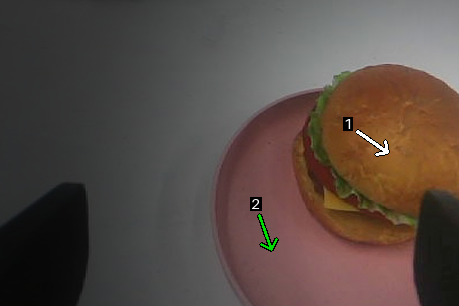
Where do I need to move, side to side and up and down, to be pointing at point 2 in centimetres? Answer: right 1.2 cm, down 16.0 cm
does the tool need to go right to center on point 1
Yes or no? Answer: yes
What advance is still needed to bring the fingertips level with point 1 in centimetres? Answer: 18.7 cm
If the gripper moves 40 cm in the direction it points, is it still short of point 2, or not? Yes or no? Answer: no
